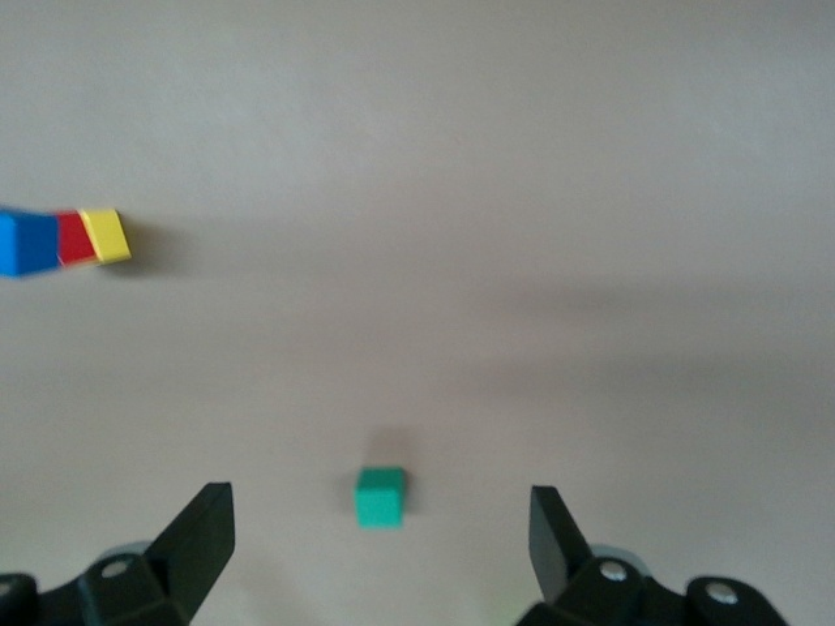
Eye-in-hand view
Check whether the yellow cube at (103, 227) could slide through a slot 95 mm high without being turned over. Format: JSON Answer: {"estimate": true}
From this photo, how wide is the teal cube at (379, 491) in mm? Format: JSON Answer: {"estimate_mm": 53}
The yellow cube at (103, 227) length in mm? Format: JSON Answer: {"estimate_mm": 56}
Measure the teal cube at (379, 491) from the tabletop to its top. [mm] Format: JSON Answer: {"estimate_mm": 47}
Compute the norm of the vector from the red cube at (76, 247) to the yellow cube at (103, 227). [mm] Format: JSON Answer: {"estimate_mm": 47}
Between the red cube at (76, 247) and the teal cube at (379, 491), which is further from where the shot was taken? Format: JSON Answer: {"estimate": "teal cube"}
